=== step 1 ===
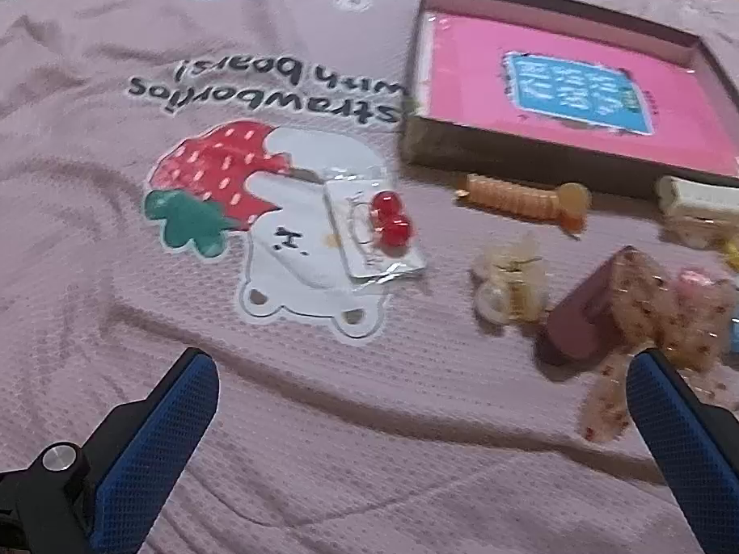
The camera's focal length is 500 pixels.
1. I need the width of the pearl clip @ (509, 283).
About 4 centimeters across.
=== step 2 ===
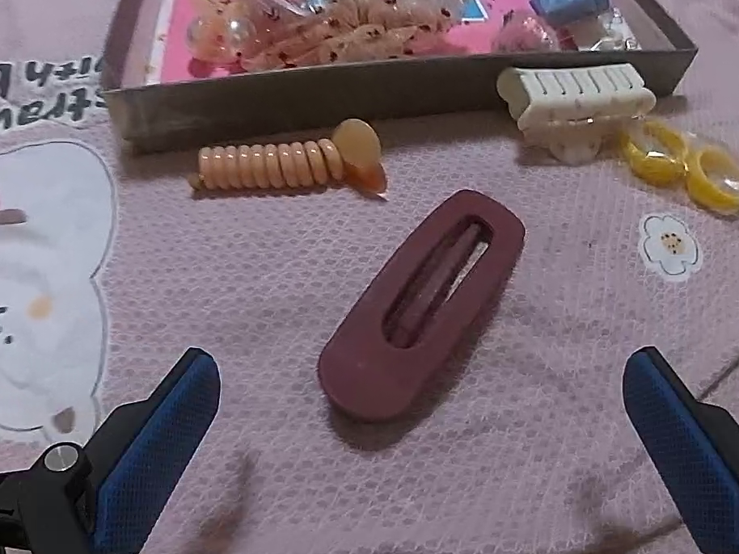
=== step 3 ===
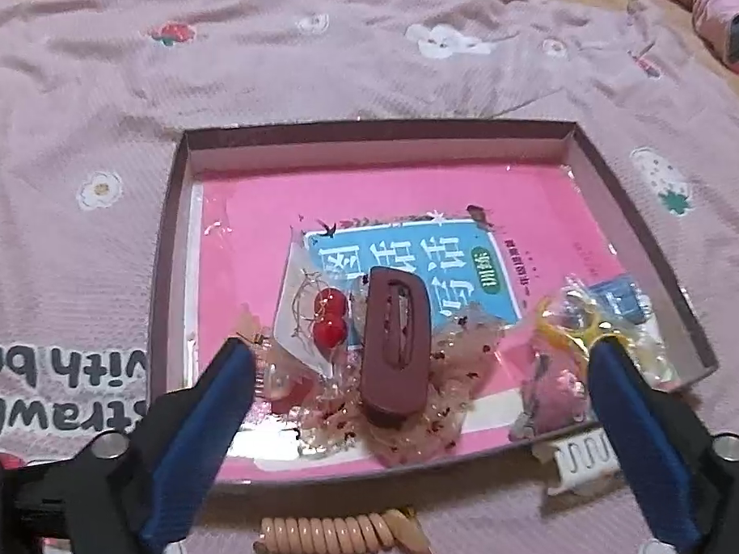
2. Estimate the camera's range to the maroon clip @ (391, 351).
Roughly 23 centimeters.
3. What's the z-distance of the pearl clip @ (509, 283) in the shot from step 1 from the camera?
Somewhere near 24 centimeters.
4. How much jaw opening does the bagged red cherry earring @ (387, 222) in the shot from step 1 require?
4 centimeters, roughly.
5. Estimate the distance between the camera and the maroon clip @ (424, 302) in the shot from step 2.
Roughly 16 centimeters.
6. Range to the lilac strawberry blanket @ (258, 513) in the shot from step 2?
The camera is 12 centimeters from the lilac strawberry blanket @ (258, 513) in the shot from step 2.
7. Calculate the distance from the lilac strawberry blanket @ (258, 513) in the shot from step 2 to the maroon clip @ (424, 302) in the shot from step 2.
Around 8 centimeters.
